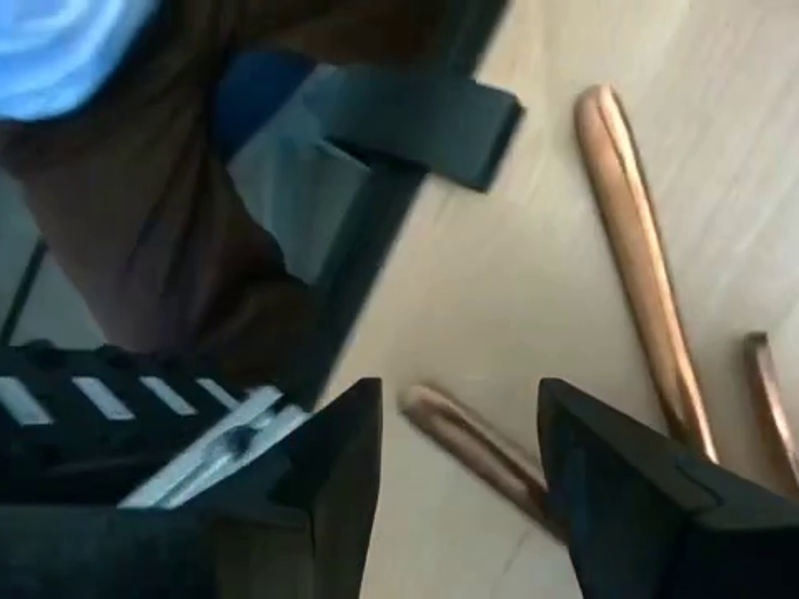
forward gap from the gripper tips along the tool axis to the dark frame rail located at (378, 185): 6 centimeters
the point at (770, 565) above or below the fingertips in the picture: below
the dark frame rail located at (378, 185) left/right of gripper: left
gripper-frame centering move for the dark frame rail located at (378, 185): left by 2 centimeters, up by 3 centimeters
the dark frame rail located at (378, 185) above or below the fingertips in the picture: above
